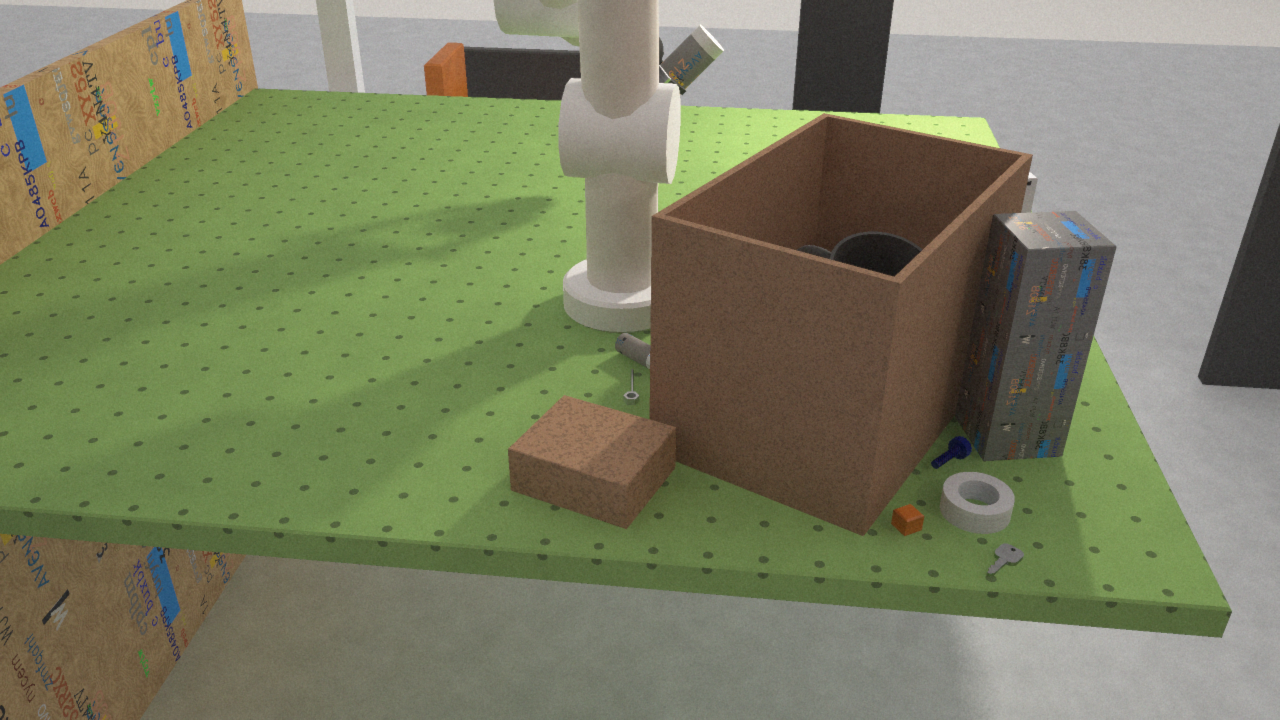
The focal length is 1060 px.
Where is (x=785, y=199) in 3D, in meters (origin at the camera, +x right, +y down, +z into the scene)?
(0.135, -0.149, 0.988)

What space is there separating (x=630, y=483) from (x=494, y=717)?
91.8 centimetres

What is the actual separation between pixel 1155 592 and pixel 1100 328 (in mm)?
2012

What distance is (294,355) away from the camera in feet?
3.469

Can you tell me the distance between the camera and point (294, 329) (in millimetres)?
1102

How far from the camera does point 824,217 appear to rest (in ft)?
3.485

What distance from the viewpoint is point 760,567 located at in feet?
2.610

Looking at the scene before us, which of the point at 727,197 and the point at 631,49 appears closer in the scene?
the point at 727,197

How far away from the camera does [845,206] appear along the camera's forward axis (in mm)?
1044

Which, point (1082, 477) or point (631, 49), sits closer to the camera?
point (1082, 477)

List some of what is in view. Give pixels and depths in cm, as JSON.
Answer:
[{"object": "box", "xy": [1032, 333], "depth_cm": 84.7}, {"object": "key", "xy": [1005, 558], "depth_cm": 80.0}]

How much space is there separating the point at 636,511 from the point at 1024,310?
1.128 feet

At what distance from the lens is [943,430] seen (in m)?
0.950

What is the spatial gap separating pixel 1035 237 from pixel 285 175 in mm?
1040

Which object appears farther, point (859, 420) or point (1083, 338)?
point (1083, 338)

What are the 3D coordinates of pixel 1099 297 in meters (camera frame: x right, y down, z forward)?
(0.361, -0.049, 0.836)

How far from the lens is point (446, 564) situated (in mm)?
827

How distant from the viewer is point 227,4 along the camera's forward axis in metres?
1.708
